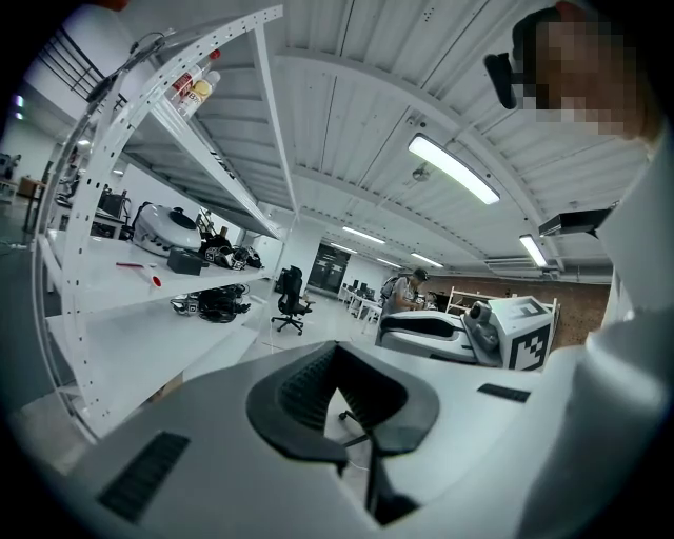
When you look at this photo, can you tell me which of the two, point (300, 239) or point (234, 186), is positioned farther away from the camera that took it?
Point (300, 239) is the more distant one.

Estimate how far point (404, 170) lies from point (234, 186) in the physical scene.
Approximately 2.23 metres.

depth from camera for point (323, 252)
Looks like 4.78 metres.

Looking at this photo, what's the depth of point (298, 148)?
2.11 metres.

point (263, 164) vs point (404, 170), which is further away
Point (404, 170), it's more distant.

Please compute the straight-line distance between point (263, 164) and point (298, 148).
Close to 1.48 metres.

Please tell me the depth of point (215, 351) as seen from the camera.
Somewhere near 1.15 metres.

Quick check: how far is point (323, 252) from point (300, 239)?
Looks like 0.80 metres.

